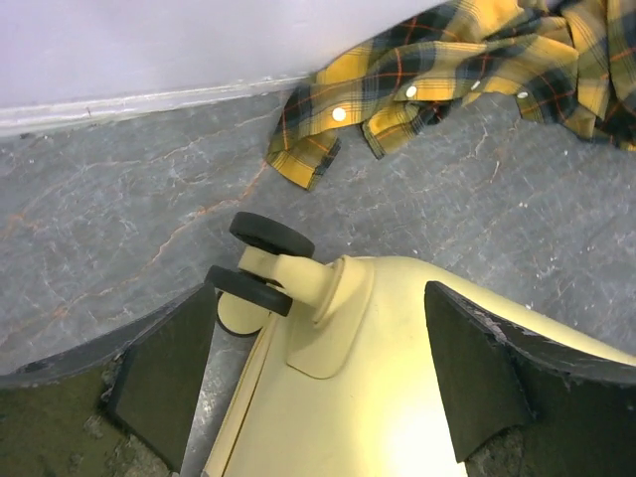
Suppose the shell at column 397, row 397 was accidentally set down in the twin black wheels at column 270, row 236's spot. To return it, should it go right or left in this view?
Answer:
right
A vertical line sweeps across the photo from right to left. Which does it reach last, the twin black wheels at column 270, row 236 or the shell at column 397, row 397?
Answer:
the twin black wheels
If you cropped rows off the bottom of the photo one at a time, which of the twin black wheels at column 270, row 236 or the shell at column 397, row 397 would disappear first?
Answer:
the shell
